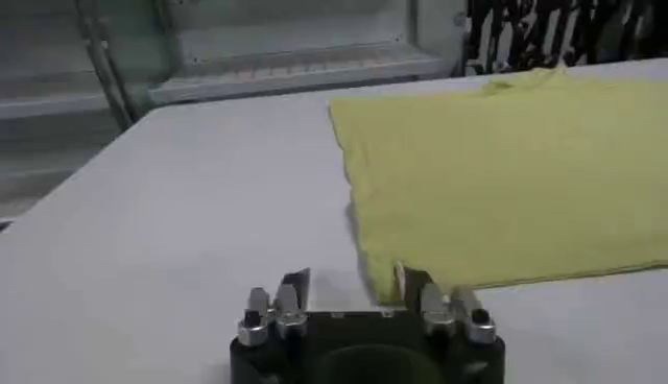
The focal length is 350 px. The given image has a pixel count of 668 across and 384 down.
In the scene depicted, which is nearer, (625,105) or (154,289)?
(154,289)

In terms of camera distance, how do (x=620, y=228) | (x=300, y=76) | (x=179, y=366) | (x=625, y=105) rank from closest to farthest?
(x=179, y=366), (x=620, y=228), (x=625, y=105), (x=300, y=76)

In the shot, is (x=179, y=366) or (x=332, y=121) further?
(x=332, y=121)

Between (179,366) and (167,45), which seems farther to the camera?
(167,45)

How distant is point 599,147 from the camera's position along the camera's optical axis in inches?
15.40

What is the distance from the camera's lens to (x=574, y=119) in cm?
45.7

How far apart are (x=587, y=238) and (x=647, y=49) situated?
4.614 feet

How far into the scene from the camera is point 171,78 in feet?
3.717

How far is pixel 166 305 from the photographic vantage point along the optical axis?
0.833 ft

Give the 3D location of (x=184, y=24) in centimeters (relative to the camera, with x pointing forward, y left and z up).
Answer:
(125.1, 54.1, 61.4)

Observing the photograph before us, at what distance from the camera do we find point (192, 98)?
1.048 meters

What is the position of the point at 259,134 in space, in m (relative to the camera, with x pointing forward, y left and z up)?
(0.514, 0.109, 0.087)

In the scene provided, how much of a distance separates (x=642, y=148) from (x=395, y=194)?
0.289 meters

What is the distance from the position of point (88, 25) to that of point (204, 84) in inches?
11.84

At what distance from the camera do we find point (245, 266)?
28.2 cm

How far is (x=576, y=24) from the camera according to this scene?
4.174 feet

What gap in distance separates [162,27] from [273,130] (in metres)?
1.004

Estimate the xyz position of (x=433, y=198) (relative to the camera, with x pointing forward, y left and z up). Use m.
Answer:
(0.339, -0.100, -0.006)

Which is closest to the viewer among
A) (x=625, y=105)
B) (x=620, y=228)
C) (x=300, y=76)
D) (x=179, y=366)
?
(x=179, y=366)

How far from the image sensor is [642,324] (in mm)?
214

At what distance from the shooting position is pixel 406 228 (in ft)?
1.006

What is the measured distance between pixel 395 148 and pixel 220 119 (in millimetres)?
313

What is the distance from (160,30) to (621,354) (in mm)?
1442
